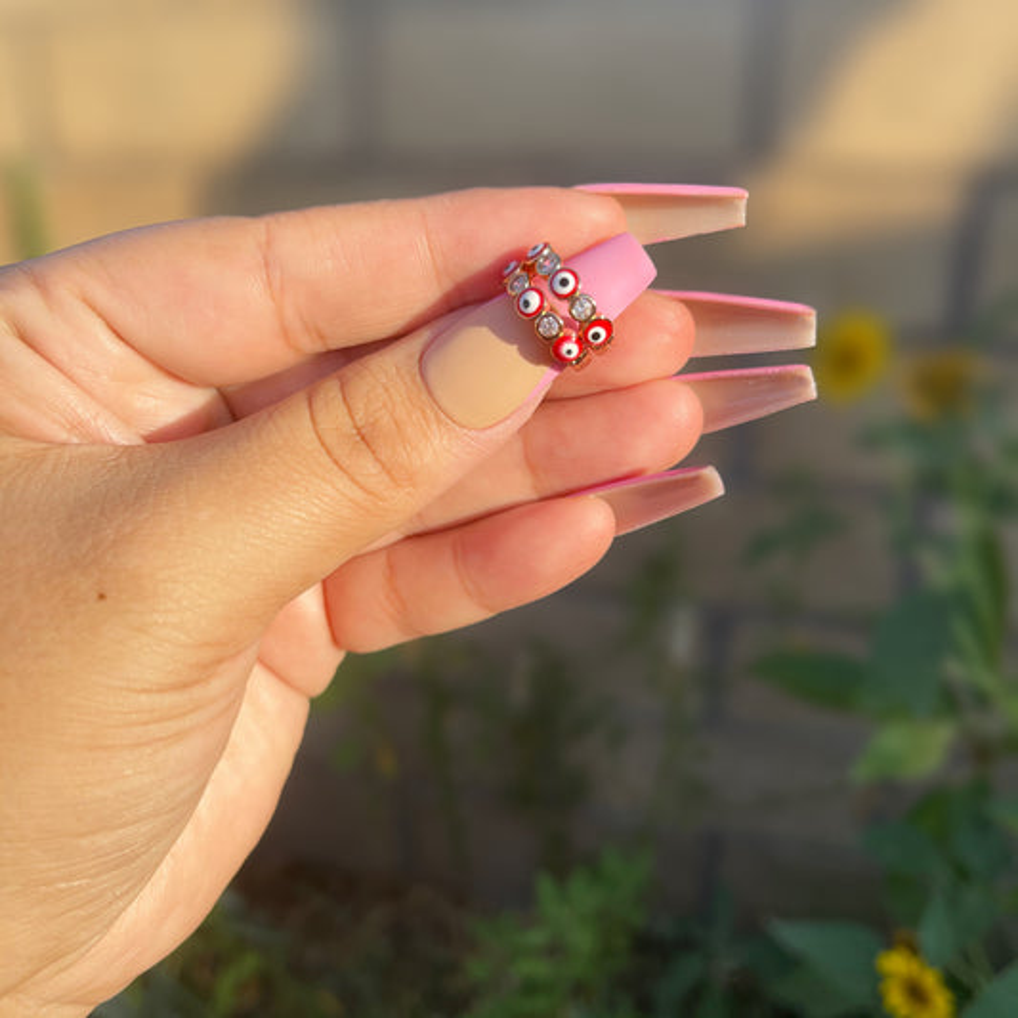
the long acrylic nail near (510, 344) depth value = 21.8 centimeters.
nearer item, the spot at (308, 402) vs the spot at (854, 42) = The spot at (308, 402).
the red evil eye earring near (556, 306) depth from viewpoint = 21.7 centimeters.
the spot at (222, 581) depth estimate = 21.3 centimeters.
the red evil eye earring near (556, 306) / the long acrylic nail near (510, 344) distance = 0.8 centimeters.
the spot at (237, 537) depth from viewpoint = 21.1 centimeters.
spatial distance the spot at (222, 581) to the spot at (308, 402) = 2.6 centimeters.
